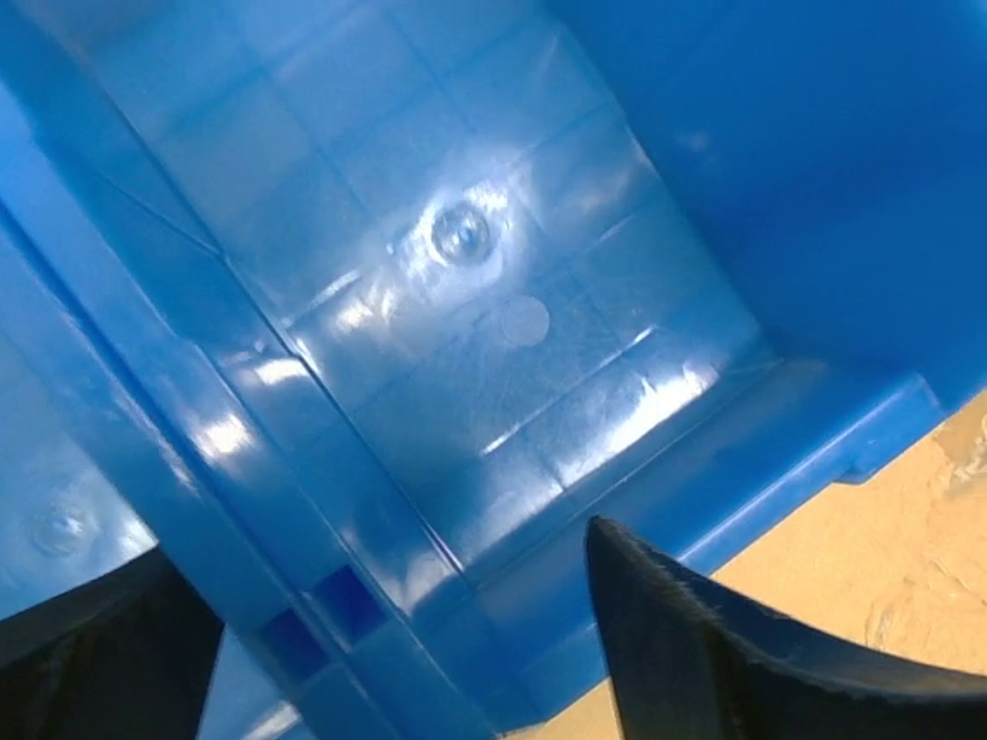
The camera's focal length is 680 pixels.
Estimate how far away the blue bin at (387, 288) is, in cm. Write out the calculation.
Physical size ≈ 25.9 cm
Opposite edges: (11, 413), (946, 413)
Size in pixels = 946 − 11 = 935 px
Distance = focal length × physical size ÷ size in pixels = 680 × 25.9 ÷ 935 = 18.8 cm
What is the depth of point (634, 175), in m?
0.212
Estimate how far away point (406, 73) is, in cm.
20.4
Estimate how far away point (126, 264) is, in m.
0.098
